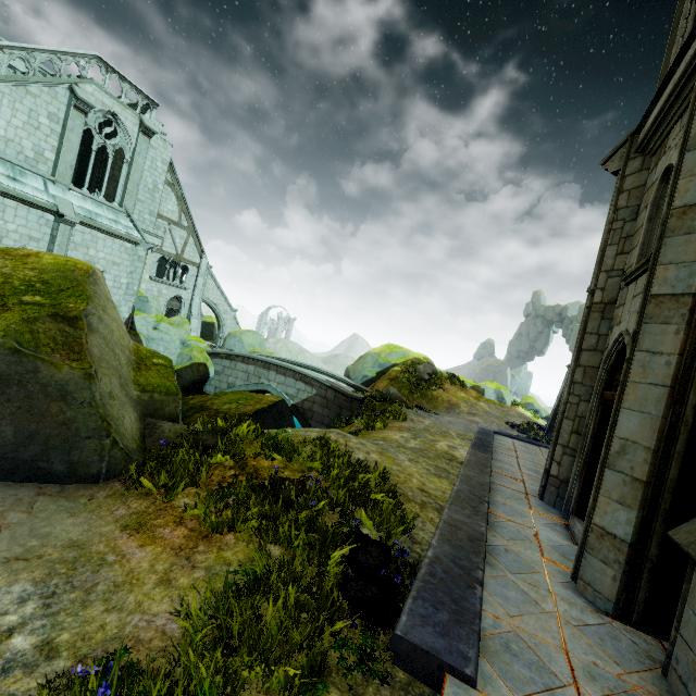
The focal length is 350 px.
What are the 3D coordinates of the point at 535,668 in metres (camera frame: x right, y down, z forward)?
(1.74, 2.97, 3.22)

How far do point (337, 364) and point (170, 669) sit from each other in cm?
6965

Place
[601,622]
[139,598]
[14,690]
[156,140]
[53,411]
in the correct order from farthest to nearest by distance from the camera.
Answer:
[156,140] > [53,411] > [601,622] > [139,598] > [14,690]

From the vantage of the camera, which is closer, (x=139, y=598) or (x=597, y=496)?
(x=139, y=598)

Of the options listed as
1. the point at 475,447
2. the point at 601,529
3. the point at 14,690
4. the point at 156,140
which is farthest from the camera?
the point at 156,140

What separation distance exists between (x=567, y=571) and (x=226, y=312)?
31.9m

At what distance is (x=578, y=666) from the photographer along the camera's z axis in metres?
3.35

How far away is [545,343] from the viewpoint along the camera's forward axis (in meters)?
70.5

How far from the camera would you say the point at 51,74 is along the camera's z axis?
629 inches

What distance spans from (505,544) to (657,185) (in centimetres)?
729

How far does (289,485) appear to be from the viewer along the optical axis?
17.7 feet

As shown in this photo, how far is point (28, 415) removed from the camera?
5129mm

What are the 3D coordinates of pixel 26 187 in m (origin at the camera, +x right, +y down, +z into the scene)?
(-13.89, -6.94, 15.05)

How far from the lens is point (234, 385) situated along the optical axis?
71.7ft

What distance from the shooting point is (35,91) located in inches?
606

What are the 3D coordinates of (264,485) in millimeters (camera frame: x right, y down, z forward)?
(-1242, 2054, 5195)

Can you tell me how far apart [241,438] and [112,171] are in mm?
22286

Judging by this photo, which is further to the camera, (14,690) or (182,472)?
(182,472)

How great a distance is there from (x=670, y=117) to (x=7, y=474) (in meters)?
12.6

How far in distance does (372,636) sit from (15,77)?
75.3 feet

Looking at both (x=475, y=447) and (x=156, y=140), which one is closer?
(x=475, y=447)

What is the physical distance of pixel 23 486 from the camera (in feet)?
15.6

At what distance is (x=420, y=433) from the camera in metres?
13.4
